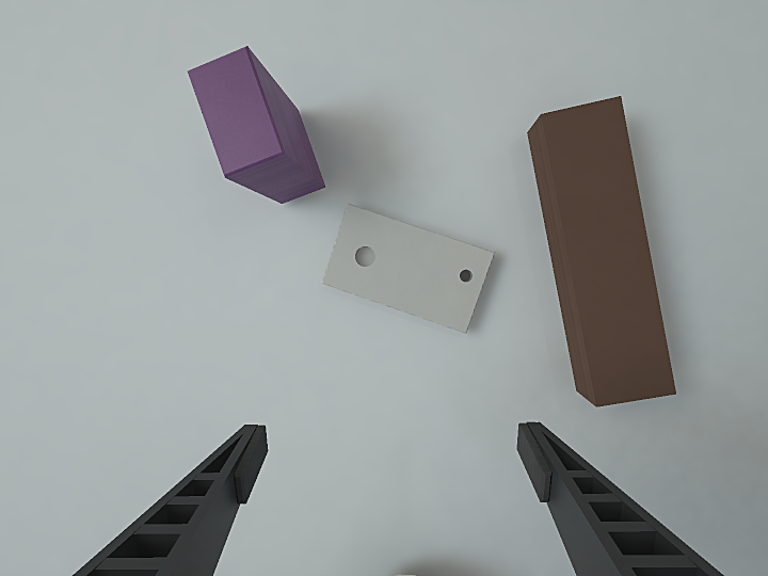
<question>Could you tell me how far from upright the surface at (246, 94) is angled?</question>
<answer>90°</answer>
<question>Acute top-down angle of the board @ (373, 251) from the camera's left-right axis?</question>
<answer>19°</answer>
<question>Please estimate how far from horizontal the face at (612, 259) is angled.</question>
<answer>0°</answer>
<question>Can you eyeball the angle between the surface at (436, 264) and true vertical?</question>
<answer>90°</answer>
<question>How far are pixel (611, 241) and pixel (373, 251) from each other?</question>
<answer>9.4 cm</answer>
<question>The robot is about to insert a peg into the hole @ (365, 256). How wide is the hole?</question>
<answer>0.9 cm</answer>
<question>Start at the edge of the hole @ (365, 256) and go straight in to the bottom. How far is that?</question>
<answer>0.4 cm</answer>
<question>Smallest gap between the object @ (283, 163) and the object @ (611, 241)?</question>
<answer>9.0 cm</answer>
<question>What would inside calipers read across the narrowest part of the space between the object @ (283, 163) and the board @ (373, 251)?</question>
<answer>1.4 cm</answer>
